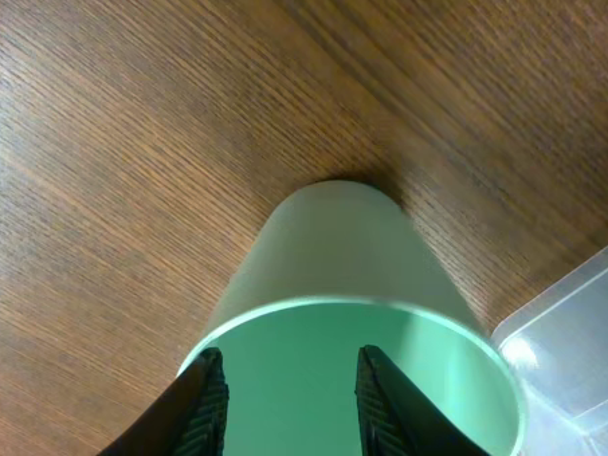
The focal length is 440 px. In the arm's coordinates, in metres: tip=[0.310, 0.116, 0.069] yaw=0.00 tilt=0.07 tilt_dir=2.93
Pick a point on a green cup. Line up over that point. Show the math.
Green cup: pixel (340, 287)
Spot straight below the gripper: (307, 214)
Gap right in the picture ~ 0.010 m
Gap up in the picture ~ 0.023 m, after correcting for the viewing angle (in raw pixels, the point is below the landing spot)
Picture right, in the arm's axes = (cos(yaw), sin(yaw)) = (cos(0.00), sin(0.00)) = (1.000, 0.000)
Picture up, in the arm's axes = (-sin(yaw), cos(yaw)) = (0.000, 1.000)
Move = gap right * picture right + gap up * picture up = 0.010 * (1.000, 0.000) + 0.023 * (0.000, 1.000) = (0.010, 0.023) m
Goal = tip + move = (0.310, 0.116) + (0.010, 0.023) = (0.320, 0.139) m
Distance to move = sqrt(0.010**2 + 0.023**2) = 0.025 m
Lined up before the move (within 0.02 m)? 0.025 >= 0.02, so no
